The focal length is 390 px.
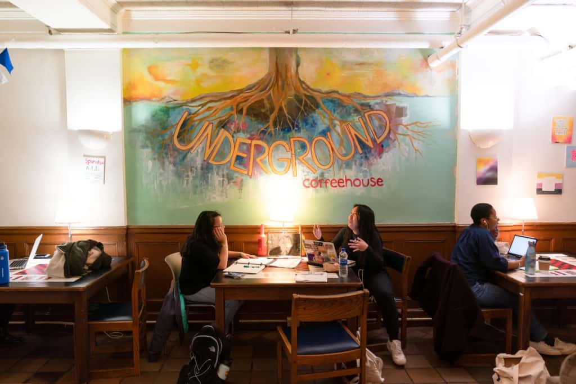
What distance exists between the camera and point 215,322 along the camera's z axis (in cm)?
296

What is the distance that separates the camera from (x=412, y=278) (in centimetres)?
420

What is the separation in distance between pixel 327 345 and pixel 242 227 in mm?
1789

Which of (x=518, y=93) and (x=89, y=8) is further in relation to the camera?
(x=518, y=93)

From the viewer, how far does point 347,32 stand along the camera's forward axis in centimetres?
392

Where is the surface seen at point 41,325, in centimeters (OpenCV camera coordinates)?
(-251, 136, 396)

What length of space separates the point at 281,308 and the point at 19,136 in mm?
3232

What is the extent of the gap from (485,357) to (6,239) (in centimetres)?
474

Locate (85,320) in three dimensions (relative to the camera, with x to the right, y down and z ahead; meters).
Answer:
(-1.54, 0.98, 2.95)

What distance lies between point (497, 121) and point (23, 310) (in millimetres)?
5257

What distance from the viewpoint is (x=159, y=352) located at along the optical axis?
3375 millimetres

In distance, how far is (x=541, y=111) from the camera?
4.12 metres

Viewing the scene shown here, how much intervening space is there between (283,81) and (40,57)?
2471 mm

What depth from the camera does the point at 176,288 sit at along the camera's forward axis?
3.36 m

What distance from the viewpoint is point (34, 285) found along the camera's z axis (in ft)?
9.71

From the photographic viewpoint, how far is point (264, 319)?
159 inches

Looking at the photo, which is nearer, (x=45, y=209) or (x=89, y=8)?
(x=89, y=8)

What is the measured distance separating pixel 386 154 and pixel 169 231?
241 cm

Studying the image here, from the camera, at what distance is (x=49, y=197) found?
4.01 meters

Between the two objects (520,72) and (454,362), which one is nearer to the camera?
(454,362)

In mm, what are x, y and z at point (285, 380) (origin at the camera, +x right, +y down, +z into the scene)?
(-20, 1481, 3037)
